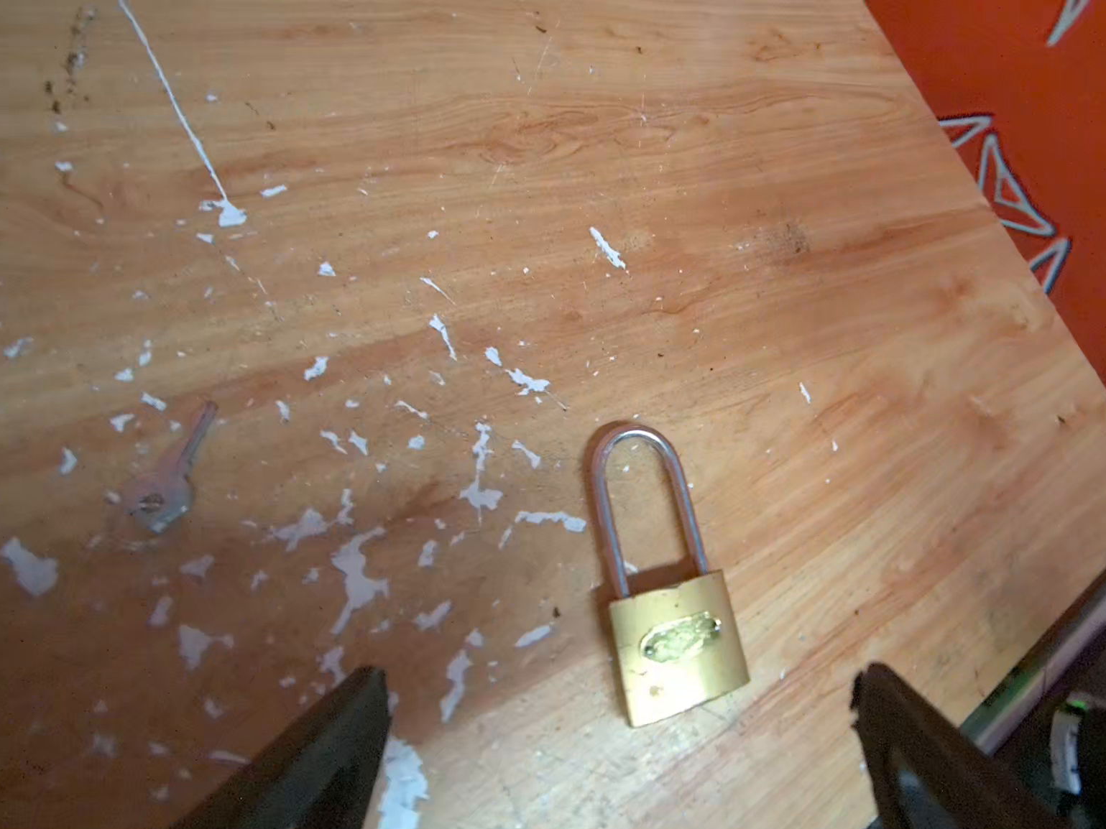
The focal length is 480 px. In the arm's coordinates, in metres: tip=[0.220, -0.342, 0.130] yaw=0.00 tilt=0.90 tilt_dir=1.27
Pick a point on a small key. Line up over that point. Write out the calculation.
Small key: pixel (158, 495)
Where the gripper would land: (514, 658)
Gap right in the picture ≈ -0.130 m
Gap up in the picture ≈ 0.053 m
Picture right, in the arm's axes = (cos(yaw), sin(yaw)) = (cos(0.00), sin(0.00)) = (1.000, 0.000)
Picture up, in the arm's axes = (-sin(yaw), cos(yaw)) = (0.000, 1.000)
Move = gap right · picture right + gap up · picture up = -0.130 · (1.000, 0.000) + 0.053 · (0.000, 1.000) = (-0.130, 0.053) m
Goal = tip + move = (0.220, -0.342) + (-0.130, 0.053) = (0.090, -0.289) m
Distance to move = √((-0.130)² + 0.053²) = 0.140 m
Already lined up (within 0.02 m)? 0.140 ≥ 0.02, so no
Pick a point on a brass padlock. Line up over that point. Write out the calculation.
Brass padlock: pixel (680, 659)
Where the gripper would land: (514, 658)
Gap right in the picture ≈ 0.065 m
Gap up in the picture ≈ -0.002 m
Picture right, in the arm's axes = (cos(yaw), sin(yaw)) = (cos(0.00), sin(0.00)) = (1.000, 0.000)
Picture up, in the arm's axes = (-sin(yaw), cos(yaw)) = (0.000, 1.000)
Move = gap right · picture right + gap up · picture up = 0.065 · (1.000, 0.000) + (-0.002) · (0.000, 1.000) = (0.065, -0.002) m
Goal = tip + move = (0.220, -0.342) + (0.065, -0.002) = (0.285, -0.344) m
Distance to move = √(0.065² + (-0.002)²) = 0.065 m
Already lined up (within 0.02 m)? 0.065 ≥ 0.02, so no
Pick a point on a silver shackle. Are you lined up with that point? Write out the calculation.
Silver shackle: pixel (623, 432)
Where the gripper would land: (514, 658)
Gap right in the picture ≈ 0.045 m
Gap up in the picture ≈ 0.092 m
Picture right, in the arm's axes = (cos(yaw), sin(yaw)) = (cos(0.00), sin(0.00)) = (1.000, 0.000)
Picture up, in the arm's axes = (-sin(yaw), cos(yaw)) = (0.000, 1.000)
Move = gap right · picture right + gap up · picture up = 0.045 · (1.000, 0.000) + 0.092 · (0.000, 1.000) = (0.045, 0.092) m
Goal = tip + move = (0.220, -0.342) + (0.045, 0.092) = (0.265, -0.250) m
Distance to move = √(0.045² + 0.092²) = 0.102 m
Lined up (within 0.02 m)? 0.102 ≥ 0.02, so no
